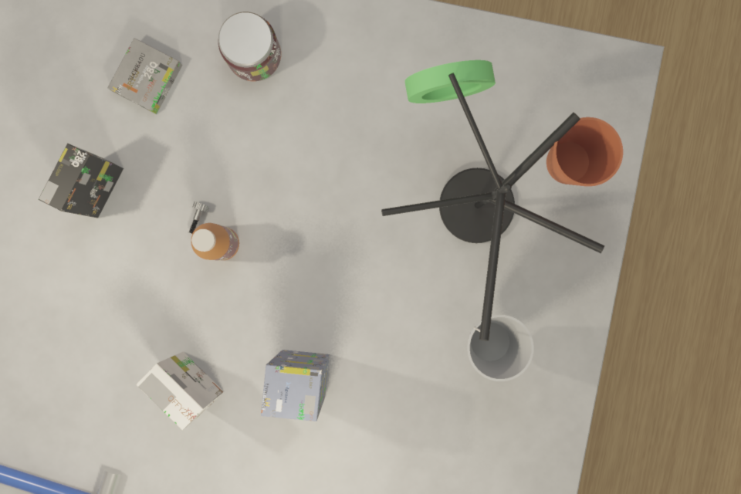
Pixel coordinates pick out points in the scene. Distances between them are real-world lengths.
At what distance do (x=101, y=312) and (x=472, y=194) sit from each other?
592mm

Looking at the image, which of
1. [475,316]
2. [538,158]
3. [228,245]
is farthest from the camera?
[475,316]

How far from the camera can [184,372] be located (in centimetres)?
122.2

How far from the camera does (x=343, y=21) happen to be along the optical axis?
1.330 metres

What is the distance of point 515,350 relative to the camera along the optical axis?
1192 millimetres

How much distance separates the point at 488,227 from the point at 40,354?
708 mm

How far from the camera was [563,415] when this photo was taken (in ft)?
4.312

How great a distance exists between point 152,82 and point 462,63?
51.5 cm

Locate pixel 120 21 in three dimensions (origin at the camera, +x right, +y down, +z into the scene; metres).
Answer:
(-0.385, -0.347, 1.330)

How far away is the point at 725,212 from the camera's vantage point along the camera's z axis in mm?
1984

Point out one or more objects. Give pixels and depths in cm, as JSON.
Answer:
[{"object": "cup", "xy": [586, 153], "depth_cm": 116.0}]

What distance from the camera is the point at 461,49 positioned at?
132.9 centimetres

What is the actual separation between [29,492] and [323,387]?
483 mm

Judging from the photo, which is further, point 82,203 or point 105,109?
point 105,109

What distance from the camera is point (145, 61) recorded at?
51.14 inches

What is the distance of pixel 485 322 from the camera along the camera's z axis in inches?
40.38

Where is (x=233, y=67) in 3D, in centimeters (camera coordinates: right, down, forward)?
(-19.8, -26.0, 125.2)
